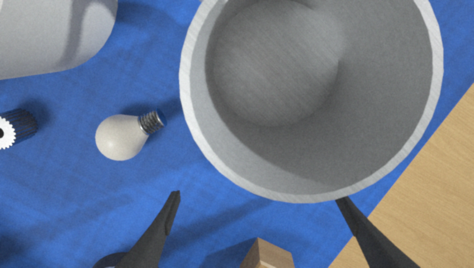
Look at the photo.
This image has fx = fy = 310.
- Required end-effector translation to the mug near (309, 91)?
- right: 3.1 cm, then up: 5.4 cm, then forward: 2.6 cm
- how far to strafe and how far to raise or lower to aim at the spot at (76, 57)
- left: 9.5 cm, then up: 7.4 cm
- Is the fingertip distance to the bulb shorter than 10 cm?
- yes
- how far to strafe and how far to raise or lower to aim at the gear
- left: 13.5 cm, then up: 3.6 cm
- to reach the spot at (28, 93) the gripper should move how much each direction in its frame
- left: 13.7 cm, then up: 5.2 cm, then forward: 2.9 cm
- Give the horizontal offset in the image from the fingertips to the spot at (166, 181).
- left: 5.8 cm
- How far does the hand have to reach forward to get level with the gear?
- 1.0 cm
